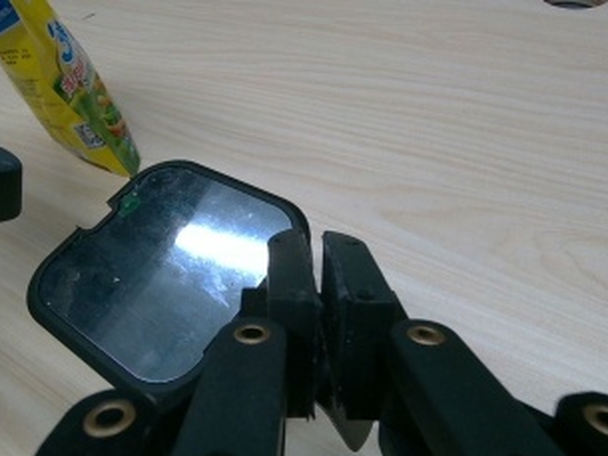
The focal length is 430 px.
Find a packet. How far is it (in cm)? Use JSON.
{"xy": [24, 34], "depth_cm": 21.4}
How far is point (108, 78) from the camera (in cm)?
37.6
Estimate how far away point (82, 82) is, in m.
0.246
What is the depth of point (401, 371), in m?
0.065
